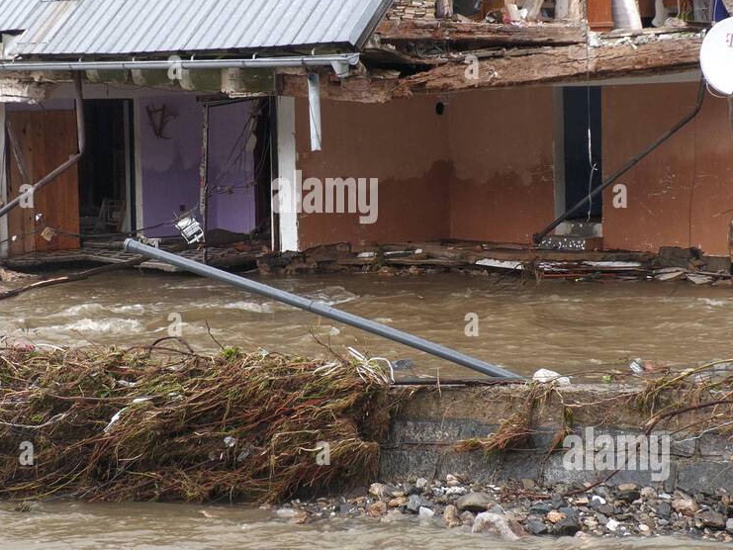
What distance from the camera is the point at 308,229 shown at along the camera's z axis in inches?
656

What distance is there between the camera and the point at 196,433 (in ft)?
29.0

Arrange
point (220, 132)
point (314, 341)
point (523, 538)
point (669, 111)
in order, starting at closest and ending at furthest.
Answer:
point (523, 538), point (314, 341), point (669, 111), point (220, 132)

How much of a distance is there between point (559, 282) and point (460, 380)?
704 centimetres

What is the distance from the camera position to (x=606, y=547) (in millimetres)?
7830

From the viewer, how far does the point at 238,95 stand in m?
14.5

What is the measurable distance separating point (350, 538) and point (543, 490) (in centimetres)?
127

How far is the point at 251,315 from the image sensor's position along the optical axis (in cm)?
1427

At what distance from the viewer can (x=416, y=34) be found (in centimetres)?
1358

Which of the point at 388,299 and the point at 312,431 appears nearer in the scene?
the point at 312,431

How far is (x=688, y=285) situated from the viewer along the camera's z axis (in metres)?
15.1

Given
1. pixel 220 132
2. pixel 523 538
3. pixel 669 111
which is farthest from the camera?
pixel 220 132

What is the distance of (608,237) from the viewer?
53.8ft

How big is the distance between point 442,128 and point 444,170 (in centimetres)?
54

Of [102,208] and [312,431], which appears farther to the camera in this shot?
[102,208]

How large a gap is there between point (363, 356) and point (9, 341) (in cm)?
465

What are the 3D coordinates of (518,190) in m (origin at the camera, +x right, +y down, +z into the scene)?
(1.85, -1.03, 17.39)

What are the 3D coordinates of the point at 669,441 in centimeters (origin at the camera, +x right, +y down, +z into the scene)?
(178, 98, 846)

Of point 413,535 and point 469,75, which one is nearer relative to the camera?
point 413,535

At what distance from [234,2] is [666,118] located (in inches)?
193

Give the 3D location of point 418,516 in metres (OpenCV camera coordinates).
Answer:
(0.31, 1.42, 8.39)

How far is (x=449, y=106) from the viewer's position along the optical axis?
18106mm

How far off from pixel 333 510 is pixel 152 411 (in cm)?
128
